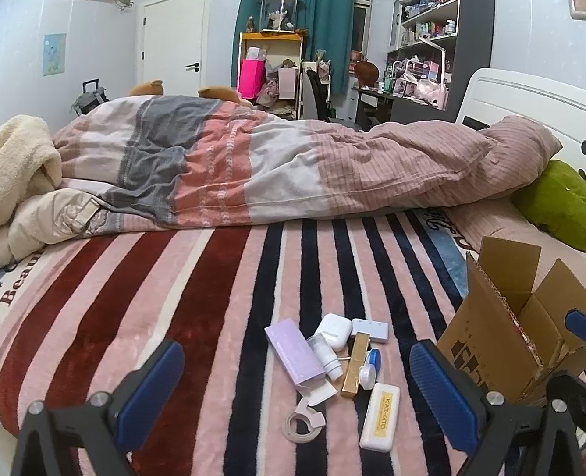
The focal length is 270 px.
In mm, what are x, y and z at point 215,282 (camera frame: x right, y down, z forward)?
(-122, 69, 408)

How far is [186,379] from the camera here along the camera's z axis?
0.262m

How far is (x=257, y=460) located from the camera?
0.195 meters

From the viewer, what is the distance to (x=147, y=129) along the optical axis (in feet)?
1.881

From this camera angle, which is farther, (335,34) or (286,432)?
(335,34)

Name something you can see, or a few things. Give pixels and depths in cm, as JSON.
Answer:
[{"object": "open cardboard box", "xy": [504, 338], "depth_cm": 17.8}, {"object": "heaped duvet", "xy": [298, 172], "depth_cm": 55.8}]

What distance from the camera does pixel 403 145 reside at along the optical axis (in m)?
0.595

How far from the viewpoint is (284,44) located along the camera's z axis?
2.247 meters

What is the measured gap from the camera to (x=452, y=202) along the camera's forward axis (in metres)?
0.607

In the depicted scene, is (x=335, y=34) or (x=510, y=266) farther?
(x=335, y=34)

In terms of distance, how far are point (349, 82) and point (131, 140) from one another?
103.31 inches

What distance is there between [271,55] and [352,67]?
85.1 centimetres

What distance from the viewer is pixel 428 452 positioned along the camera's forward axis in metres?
0.196

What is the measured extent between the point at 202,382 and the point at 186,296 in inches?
5.84

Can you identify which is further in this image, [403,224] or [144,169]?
[403,224]

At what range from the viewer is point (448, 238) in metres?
0.584

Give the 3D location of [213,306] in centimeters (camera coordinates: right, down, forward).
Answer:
(-11.5, 9.6, 36.5)

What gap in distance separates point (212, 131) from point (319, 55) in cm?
234.7
